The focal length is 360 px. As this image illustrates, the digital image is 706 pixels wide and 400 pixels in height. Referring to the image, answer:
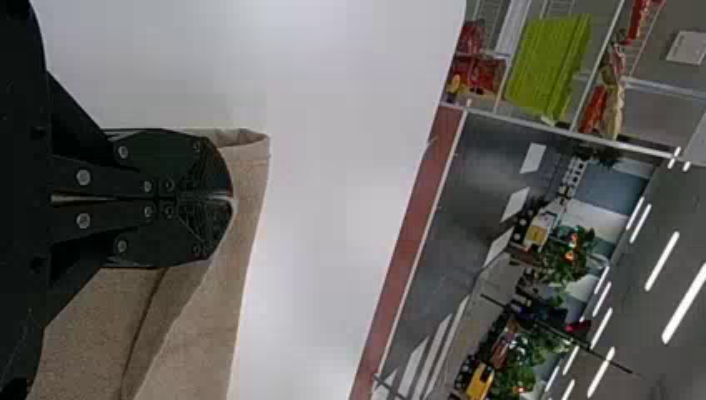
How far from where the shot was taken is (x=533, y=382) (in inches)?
366.84

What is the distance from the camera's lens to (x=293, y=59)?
1.023 ft

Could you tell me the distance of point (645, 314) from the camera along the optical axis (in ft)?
20.36

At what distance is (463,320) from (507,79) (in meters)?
6.27

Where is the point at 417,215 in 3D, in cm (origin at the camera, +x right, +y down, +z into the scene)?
(53.0, 14.5, 300.2)

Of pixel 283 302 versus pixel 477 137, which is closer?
pixel 283 302

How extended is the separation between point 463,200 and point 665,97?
245.7 cm

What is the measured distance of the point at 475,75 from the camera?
147.7 cm

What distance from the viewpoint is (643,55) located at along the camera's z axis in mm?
1631

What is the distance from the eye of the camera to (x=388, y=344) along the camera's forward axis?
367.5 cm

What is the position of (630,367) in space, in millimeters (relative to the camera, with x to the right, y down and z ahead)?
(4466, 2728, 5754)

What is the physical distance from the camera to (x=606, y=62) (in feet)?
3.85

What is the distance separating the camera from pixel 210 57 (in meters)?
0.25

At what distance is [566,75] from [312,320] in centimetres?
125.3

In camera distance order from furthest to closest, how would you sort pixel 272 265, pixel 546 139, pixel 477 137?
1. pixel 546 139
2. pixel 477 137
3. pixel 272 265

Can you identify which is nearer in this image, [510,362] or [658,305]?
[658,305]

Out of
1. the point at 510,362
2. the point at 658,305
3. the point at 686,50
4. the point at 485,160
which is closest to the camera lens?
the point at 686,50

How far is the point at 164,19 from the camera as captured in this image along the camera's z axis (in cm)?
21.8

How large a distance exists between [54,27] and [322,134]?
0.23m

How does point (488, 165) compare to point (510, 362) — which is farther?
point (510, 362)

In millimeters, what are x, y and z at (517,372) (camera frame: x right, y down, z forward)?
(4320, 4594, 9434)

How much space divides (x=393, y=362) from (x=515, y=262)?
5927mm

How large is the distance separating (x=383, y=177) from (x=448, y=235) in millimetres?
3670
